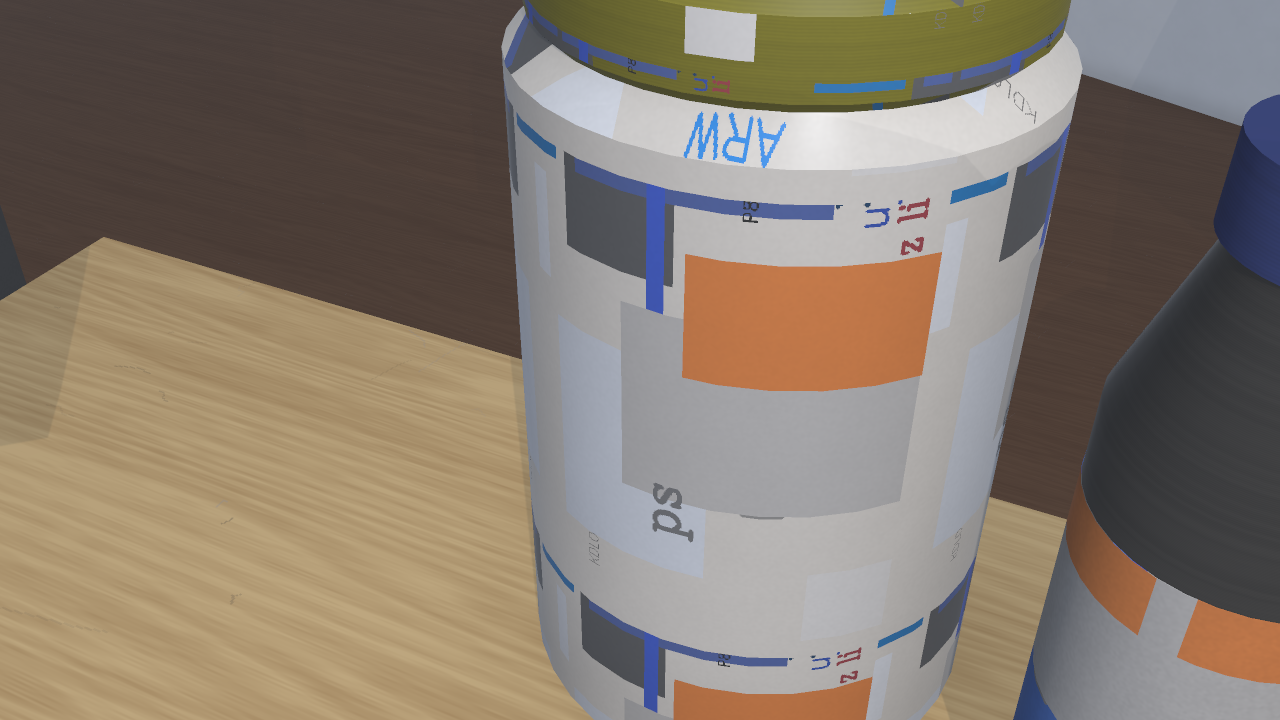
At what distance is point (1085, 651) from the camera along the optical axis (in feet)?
0.589

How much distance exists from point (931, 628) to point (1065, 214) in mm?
2022

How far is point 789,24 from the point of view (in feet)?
0.485

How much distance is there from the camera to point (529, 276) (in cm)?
19.4

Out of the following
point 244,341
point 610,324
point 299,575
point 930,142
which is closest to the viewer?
point 930,142

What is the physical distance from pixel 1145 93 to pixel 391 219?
4.883 feet

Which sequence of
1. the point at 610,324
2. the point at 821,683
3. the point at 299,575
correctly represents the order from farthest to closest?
the point at 299,575, the point at 821,683, the point at 610,324

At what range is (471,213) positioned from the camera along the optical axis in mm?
2110

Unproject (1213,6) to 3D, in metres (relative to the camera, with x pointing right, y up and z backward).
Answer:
(1.052, 0.648, -2.330)

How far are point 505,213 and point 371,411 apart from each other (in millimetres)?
1815

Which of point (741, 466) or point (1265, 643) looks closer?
point (1265, 643)

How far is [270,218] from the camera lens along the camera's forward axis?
209.6cm

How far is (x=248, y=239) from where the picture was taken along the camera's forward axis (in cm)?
204.0

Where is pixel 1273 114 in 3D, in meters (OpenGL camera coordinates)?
(0.074, 0.029, -0.149)

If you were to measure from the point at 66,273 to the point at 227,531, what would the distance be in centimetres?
13.3

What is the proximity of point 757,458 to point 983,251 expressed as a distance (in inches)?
1.68

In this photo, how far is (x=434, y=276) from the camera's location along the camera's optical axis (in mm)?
1951

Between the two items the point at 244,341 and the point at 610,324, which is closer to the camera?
the point at 610,324

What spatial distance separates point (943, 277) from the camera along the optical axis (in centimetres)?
16.9

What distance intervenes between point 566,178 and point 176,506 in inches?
6.47

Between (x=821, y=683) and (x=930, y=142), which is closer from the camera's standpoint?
(x=930, y=142)

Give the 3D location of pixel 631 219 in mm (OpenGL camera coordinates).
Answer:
(-1, 18, -167)

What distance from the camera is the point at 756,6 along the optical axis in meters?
0.148
